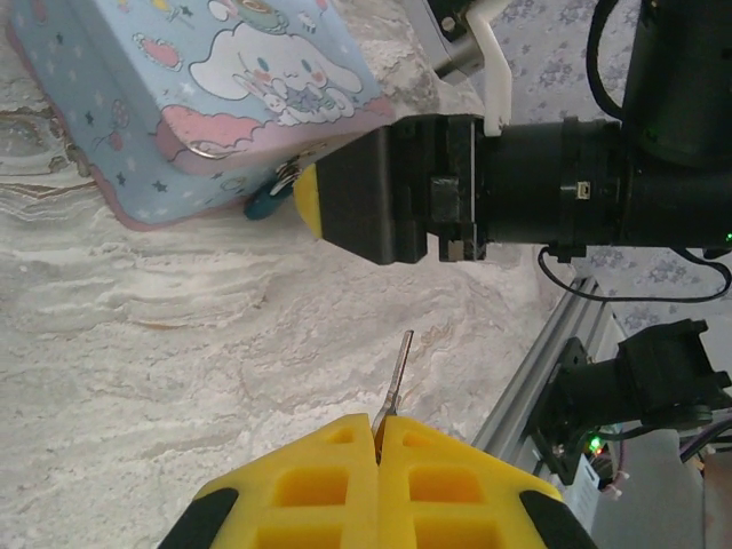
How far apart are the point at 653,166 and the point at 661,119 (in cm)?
1.8

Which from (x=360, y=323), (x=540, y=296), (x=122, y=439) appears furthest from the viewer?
(x=540, y=296)

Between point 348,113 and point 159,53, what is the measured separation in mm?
109

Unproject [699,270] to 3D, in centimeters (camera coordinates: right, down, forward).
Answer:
(47.5, -0.6, 62.8)

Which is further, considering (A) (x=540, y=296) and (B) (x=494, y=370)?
(A) (x=540, y=296)

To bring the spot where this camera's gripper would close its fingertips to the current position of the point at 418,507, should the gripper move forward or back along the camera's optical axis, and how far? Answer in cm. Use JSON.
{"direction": "back", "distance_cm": 3.3}

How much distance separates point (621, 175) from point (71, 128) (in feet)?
0.795

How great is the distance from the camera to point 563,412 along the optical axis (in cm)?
44.1

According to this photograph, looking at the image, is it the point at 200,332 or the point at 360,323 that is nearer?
the point at 200,332

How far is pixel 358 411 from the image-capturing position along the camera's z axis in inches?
11.21

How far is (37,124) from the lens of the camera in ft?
0.694

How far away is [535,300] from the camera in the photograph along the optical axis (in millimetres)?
547

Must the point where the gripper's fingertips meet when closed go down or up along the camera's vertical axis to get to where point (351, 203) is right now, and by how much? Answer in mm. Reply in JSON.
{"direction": "up", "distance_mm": 65}

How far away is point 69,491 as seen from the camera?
16.8cm

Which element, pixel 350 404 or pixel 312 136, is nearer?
pixel 312 136

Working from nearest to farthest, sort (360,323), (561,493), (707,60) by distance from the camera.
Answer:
(707,60) → (360,323) → (561,493)

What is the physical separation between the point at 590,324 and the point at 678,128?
1.775 ft

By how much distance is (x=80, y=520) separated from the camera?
0.167m

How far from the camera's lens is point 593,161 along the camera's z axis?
0.161m

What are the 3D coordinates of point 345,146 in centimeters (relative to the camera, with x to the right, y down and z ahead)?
(-0.8, -5.4, 19.1)

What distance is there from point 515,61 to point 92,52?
2.105ft

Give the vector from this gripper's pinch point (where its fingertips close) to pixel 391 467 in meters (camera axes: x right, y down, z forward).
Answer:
(0.002, -0.004, -0.023)

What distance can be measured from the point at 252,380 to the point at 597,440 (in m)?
0.416

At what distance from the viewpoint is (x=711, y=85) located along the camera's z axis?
134 millimetres

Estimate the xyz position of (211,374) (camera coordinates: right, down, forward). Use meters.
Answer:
(-0.077, 0.050, 0.224)

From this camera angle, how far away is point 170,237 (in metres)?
0.238

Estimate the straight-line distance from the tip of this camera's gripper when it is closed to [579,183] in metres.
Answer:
0.124
